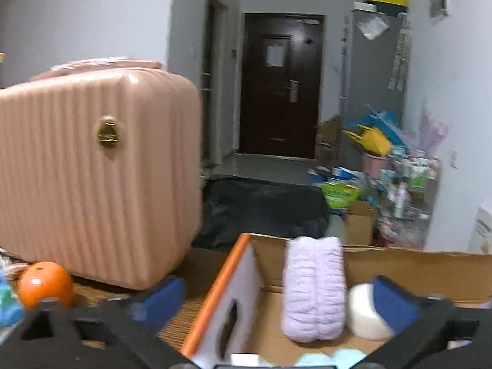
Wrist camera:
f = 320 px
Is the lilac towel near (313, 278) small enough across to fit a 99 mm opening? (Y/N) Y
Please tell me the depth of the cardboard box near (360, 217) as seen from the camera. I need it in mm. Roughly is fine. 1926 mm
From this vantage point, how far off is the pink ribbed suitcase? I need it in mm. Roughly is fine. 261 mm
